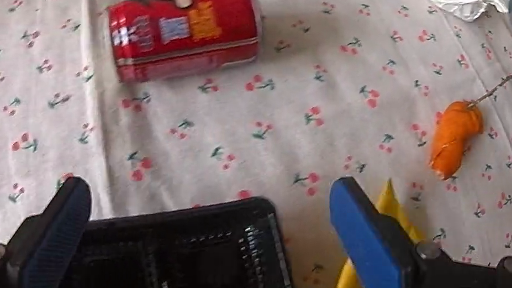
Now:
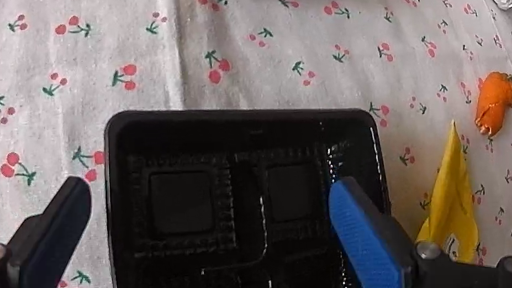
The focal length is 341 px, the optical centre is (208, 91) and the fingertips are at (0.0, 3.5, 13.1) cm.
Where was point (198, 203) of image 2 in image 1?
[128, 283]
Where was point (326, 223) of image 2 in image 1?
out of view
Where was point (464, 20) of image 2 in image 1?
[418, 51]
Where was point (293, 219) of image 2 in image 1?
out of view
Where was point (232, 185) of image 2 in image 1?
[156, 267]
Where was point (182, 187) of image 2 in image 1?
[114, 271]
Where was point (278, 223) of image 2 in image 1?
out of view
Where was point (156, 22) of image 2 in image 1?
[86, 132]
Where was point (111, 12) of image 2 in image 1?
[51, 127]
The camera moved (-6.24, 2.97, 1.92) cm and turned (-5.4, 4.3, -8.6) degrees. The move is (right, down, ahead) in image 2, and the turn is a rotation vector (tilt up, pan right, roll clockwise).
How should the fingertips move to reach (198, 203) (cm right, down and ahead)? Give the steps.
In image 1: (128, 283)
Lens distortion: too large to triangulate
Estimated depth: about 13.6 cm
Right of the camera = (x - centre x) * depth / focal length = (198 - 208) * 13.6 / 341 = -0.4 cm
Down from the camera = (y - centre y) * depth / focal length = (203 - 91) * 13.6 / 341 = 4.5 cm
From the fingertips = (right, down, depth) - fingertips = (-0.4, 4.5, 13.6) - (0.0, 3.5, 13.1) = (-0.4, 1.0, 0.5) cm
Between the fingers? maybe
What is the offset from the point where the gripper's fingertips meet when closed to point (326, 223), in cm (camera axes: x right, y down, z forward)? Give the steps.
In image 1: out of view, so can't triangulate
Estimated depth: about 14.3 cm
Right of the camera: about 5.4 cm
Down from the camera: about 6.1 cm
From the fingertips = (right, down, depth) - fingertips = (5.4, 6.1, 14.3) - (0.0, 3.5, 13.1) = (5.4, 2.6, 1.2) cm
Between the fingers? no
